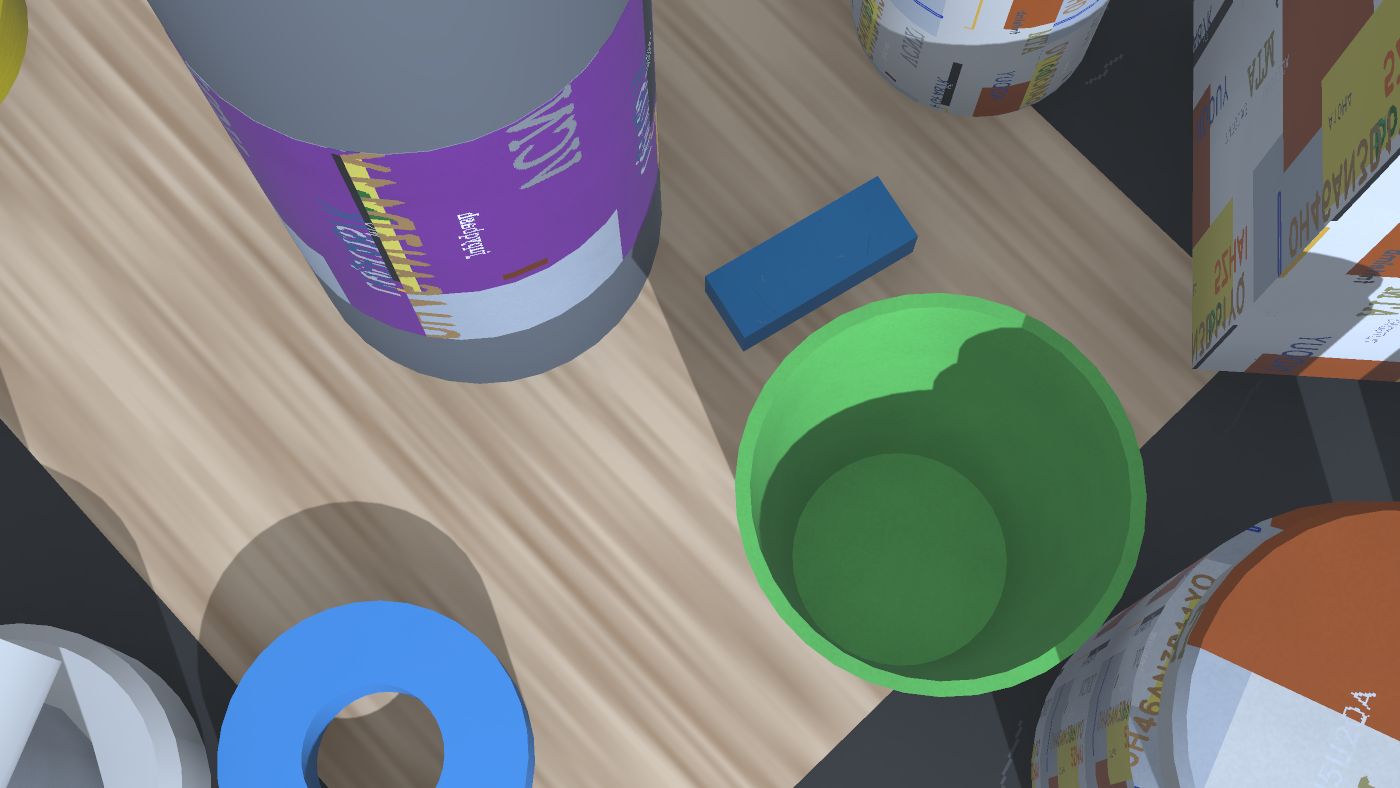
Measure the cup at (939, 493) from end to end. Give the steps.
Actual size: about 8.1 cm
Edge pixels: (795, 349), (1086, 640)
Size in pixels = sqrt((1086 - 795)^2 + (640 - 349)^2) = 412 px
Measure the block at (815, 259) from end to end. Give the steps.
Actual size: about 5.1 cm
Edge pixels: (720, 315), (900, 210)
Size in pixels = sqrt((900 - 720)^2 + (315 - 210)^2) = 208 px
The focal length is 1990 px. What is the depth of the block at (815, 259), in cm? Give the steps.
Depth = focal length * actual size / size in pixels = 1990 * 5.1 / 208 = 48.8 cm
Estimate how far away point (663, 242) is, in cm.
49.5
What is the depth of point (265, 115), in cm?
33.1
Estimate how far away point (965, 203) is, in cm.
49.8
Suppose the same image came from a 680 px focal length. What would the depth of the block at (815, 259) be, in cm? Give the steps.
Depth = focal length * actual size / size in pixels = 680 * 5.1 / 208 = 16.7 cm
